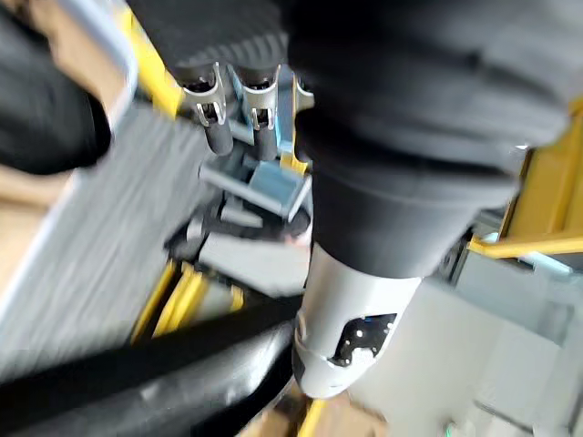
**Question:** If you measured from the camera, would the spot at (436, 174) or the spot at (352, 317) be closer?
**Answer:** The spot at (436, 174).

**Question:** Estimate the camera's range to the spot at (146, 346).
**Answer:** 5.0in.

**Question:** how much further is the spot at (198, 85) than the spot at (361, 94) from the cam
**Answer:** 2.5in.

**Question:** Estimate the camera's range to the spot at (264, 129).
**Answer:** 7.0in.

